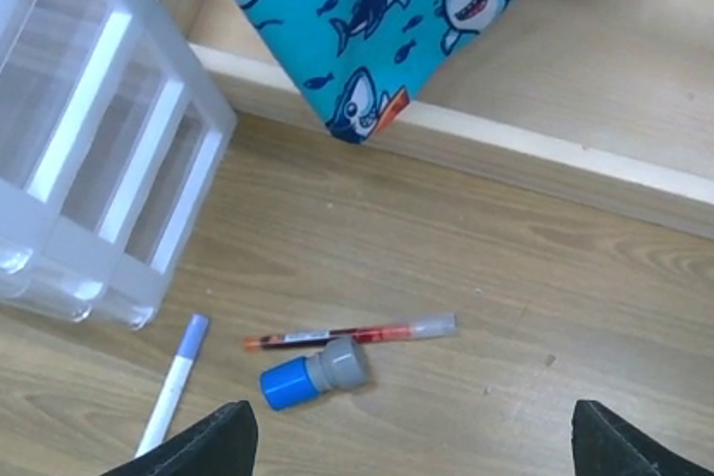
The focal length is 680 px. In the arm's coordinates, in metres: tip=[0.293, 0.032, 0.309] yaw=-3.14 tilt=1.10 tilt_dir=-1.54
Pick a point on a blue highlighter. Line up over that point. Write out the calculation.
Blue highlighter: pixel (310, 375)
Where the gripper would land: (453, 461)
Gap right in the image ≈ -0.089 m
Gap up in the image ≈ 0.053 m
Image right, in the arm's axes = (cos(yaw), sin(yaw)) = (cos(-3.14), sin(-3.14)) = (-1.000, -0.002)
Image up, in the arm's axes = (-sin(yaw), cos(yaw)) = (0.002, -1.000)
Move = gap right · image right + gap up · image up = -0.089 · (-1.000, -0.002) + 0.053 · (0.002, -1.000) = (0.089, -0.053) m
Goal = tip + move = (0.293, 0.032) + (0.089, -0.053) = (0.382, -0.021) m
Distance to move = √(0.089² + (-0.053)²) = 0.104 m
Already lined up (within 0.02 m)? 0.104 ≥ 0.02, so no
